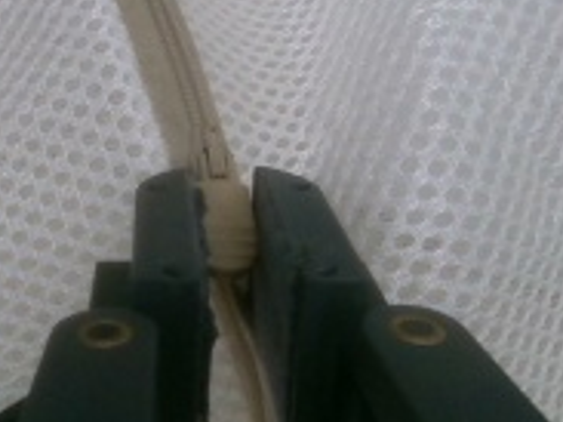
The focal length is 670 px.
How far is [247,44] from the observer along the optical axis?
0.155 m

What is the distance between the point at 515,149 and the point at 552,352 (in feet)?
0.126

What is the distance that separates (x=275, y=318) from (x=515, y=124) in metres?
0.075

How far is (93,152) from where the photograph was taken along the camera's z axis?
10.2 cm

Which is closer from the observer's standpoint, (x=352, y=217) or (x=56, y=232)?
(x=56, y=232)

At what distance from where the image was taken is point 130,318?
0.233 feet

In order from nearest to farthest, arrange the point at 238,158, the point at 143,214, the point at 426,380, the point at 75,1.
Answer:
the point at 426,380
the point at 143,214
the point at 75,1
the point at 238,158

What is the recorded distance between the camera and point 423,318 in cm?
7.5

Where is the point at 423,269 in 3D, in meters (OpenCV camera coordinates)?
(0.024, 0.010, 0.126)

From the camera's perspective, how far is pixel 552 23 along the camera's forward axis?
0.138 meters

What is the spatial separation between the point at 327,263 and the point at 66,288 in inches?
1.60

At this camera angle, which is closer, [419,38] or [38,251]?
[38,251]

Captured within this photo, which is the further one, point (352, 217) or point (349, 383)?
point (352, 217)

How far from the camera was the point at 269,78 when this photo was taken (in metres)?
0.149

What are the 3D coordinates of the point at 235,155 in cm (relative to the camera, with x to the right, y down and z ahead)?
(-0.9, -1.1, 13.1)

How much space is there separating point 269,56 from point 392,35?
0.027 metres

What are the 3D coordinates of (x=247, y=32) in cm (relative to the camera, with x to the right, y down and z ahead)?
(-0.8, -4.3, 15.9)

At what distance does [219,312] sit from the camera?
0.321 feet

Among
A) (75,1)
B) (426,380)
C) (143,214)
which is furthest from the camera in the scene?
(75,1)

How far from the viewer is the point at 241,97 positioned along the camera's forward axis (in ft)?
0.469

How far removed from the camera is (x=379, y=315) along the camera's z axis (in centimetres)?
7.5

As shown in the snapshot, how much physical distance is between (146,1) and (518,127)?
7.7 centimetres

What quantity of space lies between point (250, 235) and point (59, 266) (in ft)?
0.095
